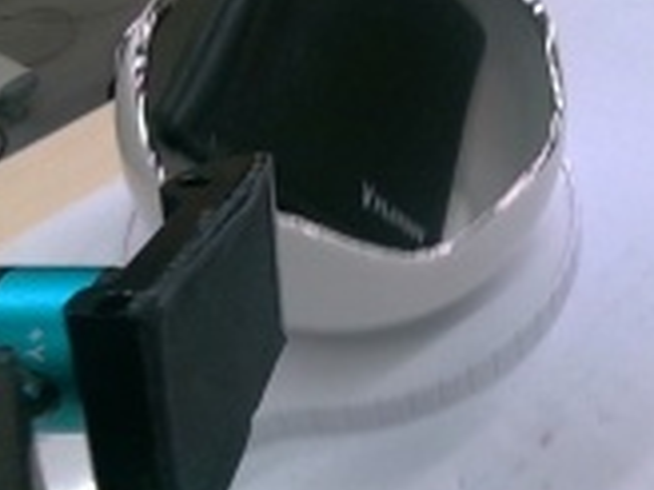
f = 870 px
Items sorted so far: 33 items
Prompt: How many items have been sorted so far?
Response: 33 items have been sorted so far.

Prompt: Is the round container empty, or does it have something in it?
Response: It has something in it

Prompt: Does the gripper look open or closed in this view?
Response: Can't tell; only one jaw is clearly visible

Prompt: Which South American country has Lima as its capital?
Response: Peru

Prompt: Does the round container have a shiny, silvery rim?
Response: Yes, its rim is shiny and silvery.

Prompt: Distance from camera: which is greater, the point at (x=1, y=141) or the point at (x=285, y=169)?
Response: the point at (x=1, y=141)

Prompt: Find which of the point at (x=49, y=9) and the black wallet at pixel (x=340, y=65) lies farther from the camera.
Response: the point at (x=49, y=9)

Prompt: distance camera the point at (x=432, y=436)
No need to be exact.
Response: around 270 millimetres

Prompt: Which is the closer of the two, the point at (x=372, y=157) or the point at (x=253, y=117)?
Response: the point at (x=253, y=117)

